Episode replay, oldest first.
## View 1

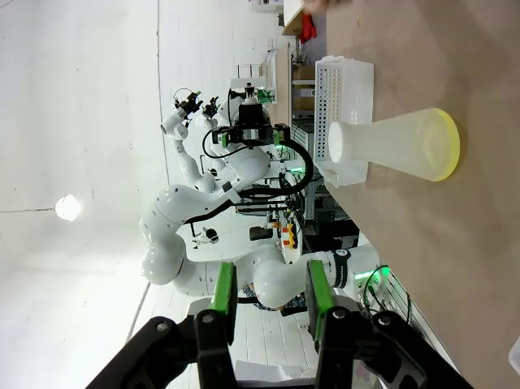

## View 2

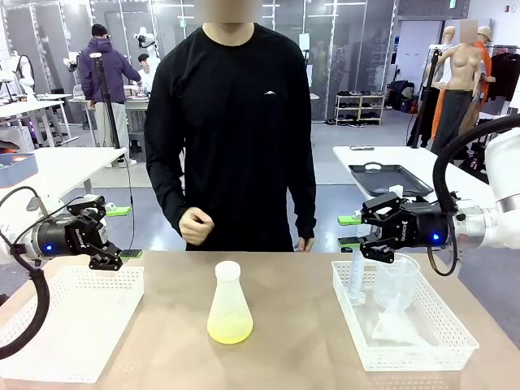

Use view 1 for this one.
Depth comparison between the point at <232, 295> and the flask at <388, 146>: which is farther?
The flask at <388, 146> is further away.
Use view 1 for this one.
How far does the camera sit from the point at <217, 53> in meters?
3.81 m.
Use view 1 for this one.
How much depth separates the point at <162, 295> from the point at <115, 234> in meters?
Looks like 1.11 m.
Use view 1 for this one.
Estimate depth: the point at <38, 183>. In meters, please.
Looks like 4.01 m.
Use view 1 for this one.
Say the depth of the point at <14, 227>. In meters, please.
Close to 3.83 m.
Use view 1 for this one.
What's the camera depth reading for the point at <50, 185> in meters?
4.10 m, roughly.
